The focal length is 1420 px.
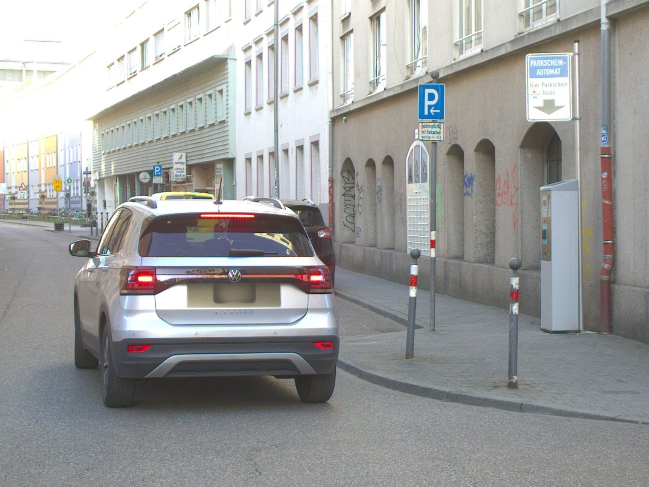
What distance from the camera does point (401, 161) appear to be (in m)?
27.7

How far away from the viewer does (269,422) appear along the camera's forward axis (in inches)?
380

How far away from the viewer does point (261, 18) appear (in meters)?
45.5

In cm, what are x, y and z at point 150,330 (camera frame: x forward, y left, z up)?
(988, 121, -60)

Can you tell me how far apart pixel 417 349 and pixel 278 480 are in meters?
6.63

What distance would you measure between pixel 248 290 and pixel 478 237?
1181 cm

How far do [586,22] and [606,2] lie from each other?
0.33 meters

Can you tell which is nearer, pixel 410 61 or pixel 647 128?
pixel 647 128

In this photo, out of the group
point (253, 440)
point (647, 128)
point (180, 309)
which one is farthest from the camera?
point (647, 128)

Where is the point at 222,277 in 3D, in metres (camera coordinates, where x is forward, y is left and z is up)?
(9.97, 0.71, -0.24)

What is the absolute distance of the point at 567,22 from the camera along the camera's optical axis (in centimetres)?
1598

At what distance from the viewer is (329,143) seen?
117 feet

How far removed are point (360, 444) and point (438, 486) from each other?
142cm

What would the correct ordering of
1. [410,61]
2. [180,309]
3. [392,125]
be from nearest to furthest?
[180,309], [410,61], [392,125]

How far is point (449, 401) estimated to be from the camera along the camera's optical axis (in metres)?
11.0

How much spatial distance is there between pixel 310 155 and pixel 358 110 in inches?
260

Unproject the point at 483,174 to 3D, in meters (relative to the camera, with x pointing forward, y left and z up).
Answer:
(21.17, -2.38, 1.03)

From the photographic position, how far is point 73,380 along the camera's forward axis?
39.3 feet

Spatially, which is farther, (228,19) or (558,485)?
(228,19)

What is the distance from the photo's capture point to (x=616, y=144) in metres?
15.4

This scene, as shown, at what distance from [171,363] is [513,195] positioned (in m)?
10.5

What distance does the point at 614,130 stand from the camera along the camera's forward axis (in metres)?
15.5

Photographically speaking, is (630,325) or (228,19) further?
(228,19)
